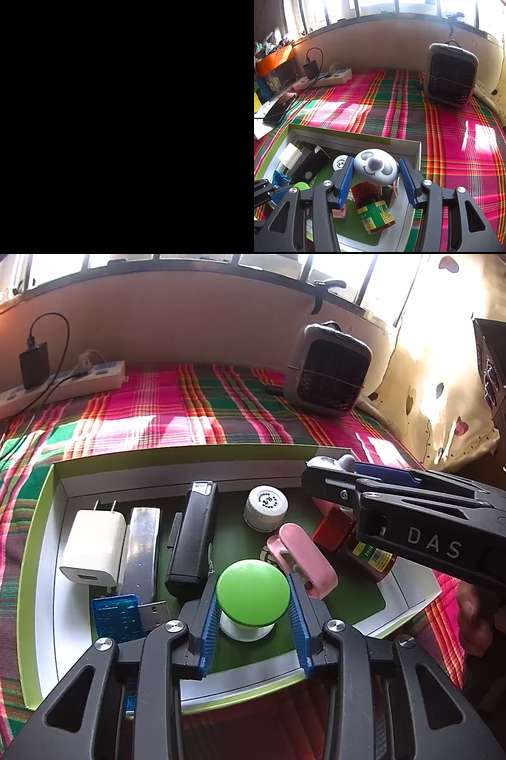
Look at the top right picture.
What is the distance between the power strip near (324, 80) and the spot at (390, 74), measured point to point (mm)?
About 223mm, straight-line.
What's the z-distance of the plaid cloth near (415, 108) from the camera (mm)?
Approximately 240mm.
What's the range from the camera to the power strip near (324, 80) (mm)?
I'd estimate 351mm.
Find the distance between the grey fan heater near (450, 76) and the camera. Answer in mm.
About 191mm from the camera.
